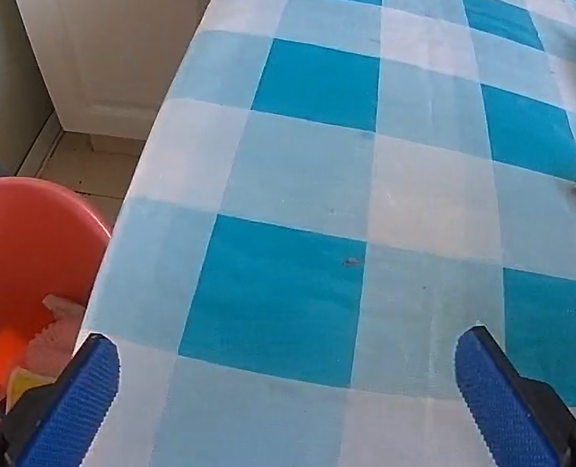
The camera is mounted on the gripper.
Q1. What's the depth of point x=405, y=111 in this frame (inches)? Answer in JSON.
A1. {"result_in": 8}

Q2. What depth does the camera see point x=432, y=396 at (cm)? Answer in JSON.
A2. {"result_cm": 14}

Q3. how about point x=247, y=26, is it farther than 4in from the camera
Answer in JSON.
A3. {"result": true}

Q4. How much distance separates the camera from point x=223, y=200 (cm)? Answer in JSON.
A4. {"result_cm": 18}

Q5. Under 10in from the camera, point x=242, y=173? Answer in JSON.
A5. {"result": true}

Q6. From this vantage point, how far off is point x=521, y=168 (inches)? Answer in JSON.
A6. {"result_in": 8}

